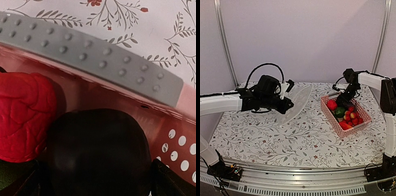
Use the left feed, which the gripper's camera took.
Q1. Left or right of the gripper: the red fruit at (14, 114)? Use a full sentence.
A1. The red fruit at (14, 114) lies to the gripper's left.

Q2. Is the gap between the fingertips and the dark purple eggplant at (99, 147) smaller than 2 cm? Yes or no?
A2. no

